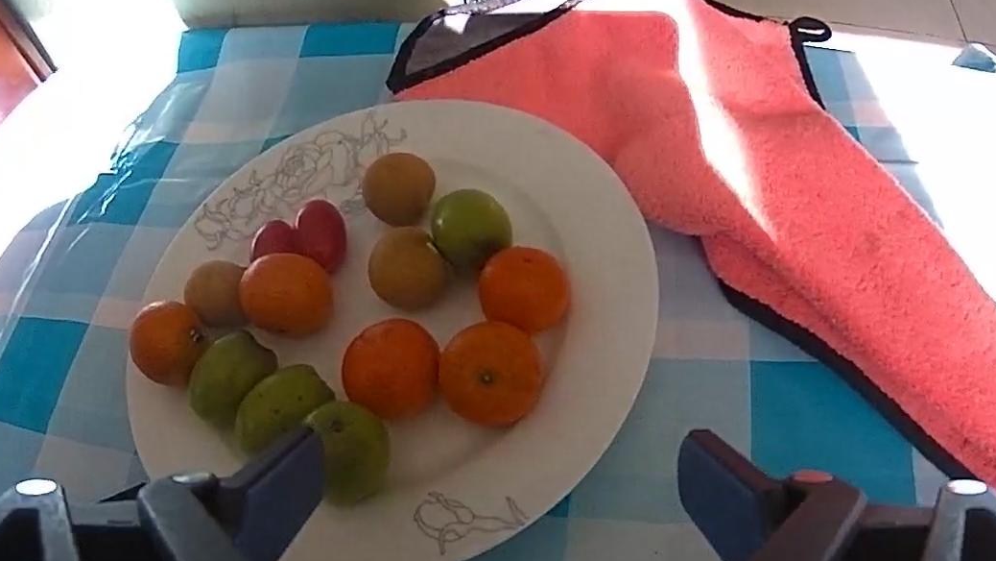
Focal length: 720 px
Q1. Report the point-to-point distance between the pink fleece cloth at x=693, y=101 and the brown fruit at x=405, y=270. Measure in millimeters.
A1. about 123 millimeters

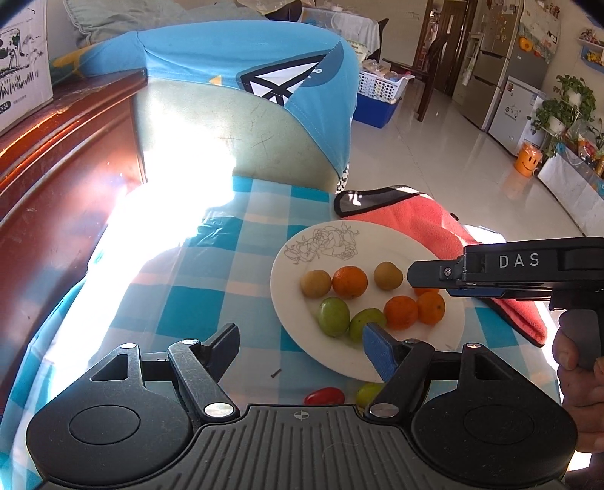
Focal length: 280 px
Q2. Report the point-to-point distance between the brownish fruit at x=387, y=274 and the red tomato at x=325, y=395. Measure in millimeters.
A2. about 140 millimeters

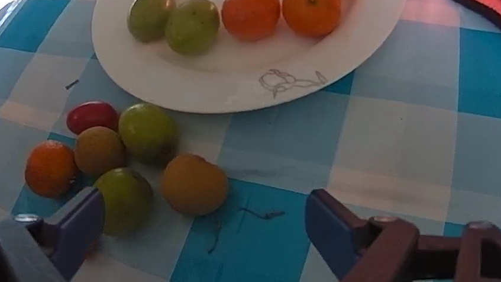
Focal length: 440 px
Q3. Report the point-to-point distance between the brownish fruit at x=193, y=185 and the red tomato at x=94, y=112. Measure in millimeters.
A3. about 80 millimeters

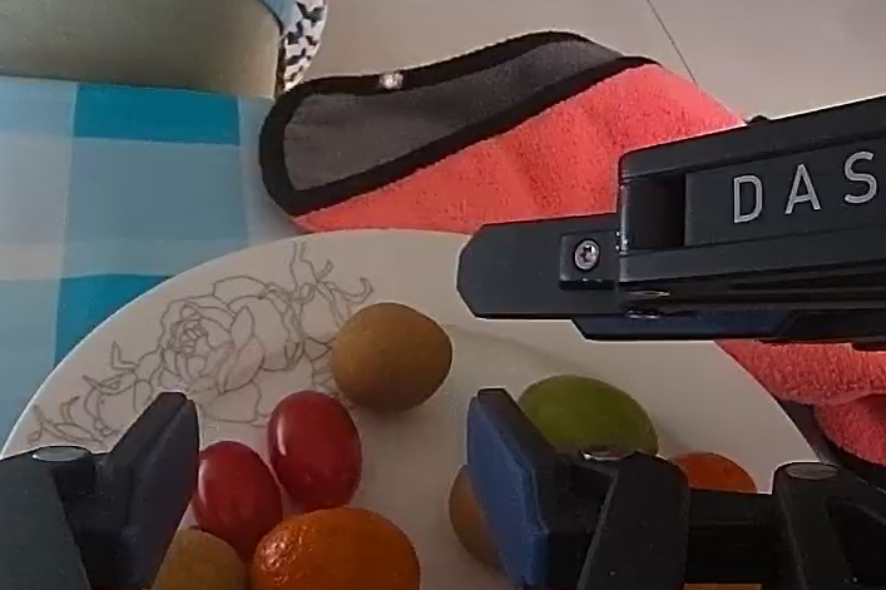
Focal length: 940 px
Q4. Report the point-to-point distance between the white plate at x=242, y=331 and the orange at x=332, y=574. Measure in millimeters.
A4. about 81 millimeters

